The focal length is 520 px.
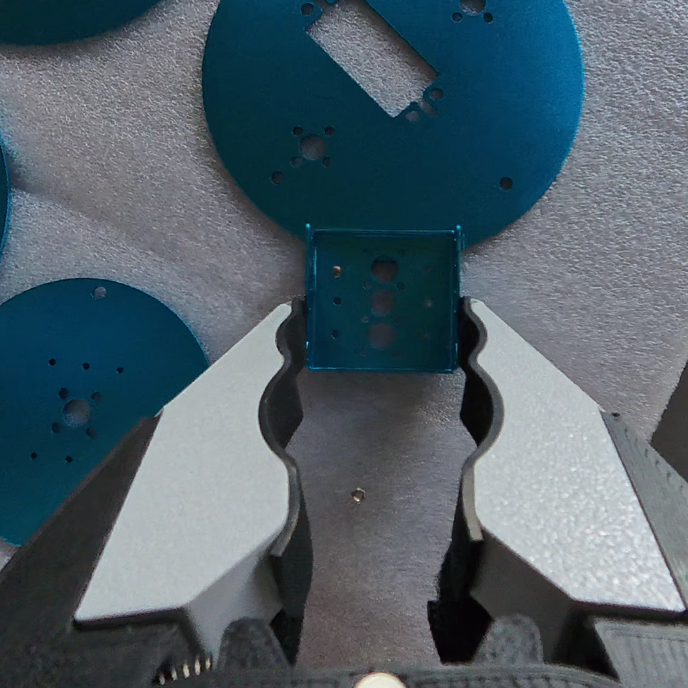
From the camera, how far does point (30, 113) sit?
0.563 feet

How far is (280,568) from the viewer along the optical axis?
7.2cm

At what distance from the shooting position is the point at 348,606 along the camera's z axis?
148mm

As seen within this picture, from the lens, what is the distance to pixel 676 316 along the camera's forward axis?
5.88 inches

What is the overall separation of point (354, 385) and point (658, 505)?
0.09 meters

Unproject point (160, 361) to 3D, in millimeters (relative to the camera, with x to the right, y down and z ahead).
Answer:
(-53, 5, 159)

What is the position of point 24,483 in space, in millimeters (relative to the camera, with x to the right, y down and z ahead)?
(-91, 40, 158)

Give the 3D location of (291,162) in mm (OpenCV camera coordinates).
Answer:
(-15, -56, 163)

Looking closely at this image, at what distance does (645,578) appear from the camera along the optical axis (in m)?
0.06

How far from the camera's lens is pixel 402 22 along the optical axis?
165 millimetres

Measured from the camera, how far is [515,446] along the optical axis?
0.273 feet

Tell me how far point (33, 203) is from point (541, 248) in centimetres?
15.7

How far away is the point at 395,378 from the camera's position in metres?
0.15

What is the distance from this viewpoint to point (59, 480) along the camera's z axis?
157mm
